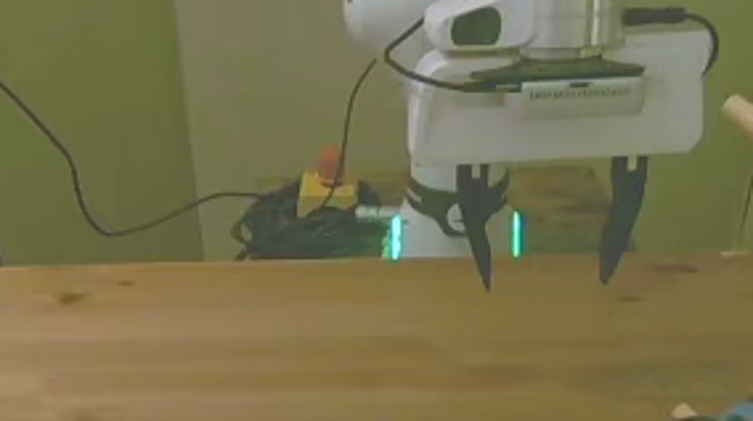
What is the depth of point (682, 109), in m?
0.697
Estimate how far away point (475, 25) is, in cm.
66.0
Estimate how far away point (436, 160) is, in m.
0.713
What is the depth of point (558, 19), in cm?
64.9
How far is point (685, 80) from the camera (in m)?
0.689
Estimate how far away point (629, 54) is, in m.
0.682
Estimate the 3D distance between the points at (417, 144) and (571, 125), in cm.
10.4
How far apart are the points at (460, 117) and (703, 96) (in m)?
0.162
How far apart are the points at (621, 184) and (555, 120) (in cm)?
7.1
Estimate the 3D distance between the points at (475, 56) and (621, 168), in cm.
13.5
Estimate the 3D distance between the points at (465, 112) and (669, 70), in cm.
13.6
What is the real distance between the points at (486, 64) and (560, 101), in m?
0.060
